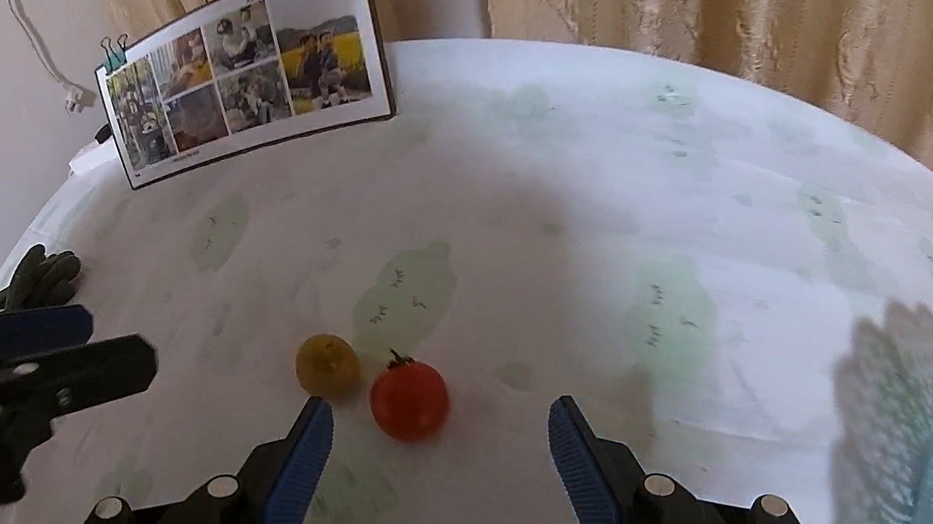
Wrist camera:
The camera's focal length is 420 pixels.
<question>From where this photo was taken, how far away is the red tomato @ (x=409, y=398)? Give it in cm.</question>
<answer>14.4</answer>
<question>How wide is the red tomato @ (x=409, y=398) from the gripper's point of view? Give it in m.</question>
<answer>0.029</answer>
